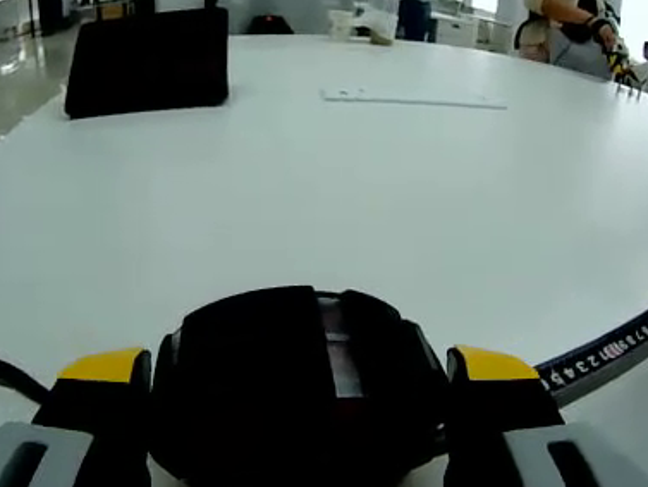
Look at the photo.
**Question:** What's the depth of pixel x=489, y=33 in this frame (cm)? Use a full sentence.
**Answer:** In this image, the depth of pixel x=489, y=33 is roughly 447.5 centimeters.

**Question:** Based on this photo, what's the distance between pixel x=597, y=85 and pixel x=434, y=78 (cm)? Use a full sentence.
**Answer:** From pixel x=597, y=85 to pixel x=434, y=78 it is 79.7 centimeters.

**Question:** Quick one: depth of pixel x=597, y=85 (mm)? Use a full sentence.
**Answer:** Relative to the camera, pixel x=597, y=85 sits at a depth of 883 millimeters.

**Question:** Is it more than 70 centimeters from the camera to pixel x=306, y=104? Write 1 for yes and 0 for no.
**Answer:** 0

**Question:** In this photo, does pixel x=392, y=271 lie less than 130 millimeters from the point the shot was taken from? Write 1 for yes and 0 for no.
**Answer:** 0

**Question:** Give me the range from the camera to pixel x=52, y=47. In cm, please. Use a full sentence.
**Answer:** In camera coordinates, pixel x=52, y=47 has a depth of 350.1 centimeters.

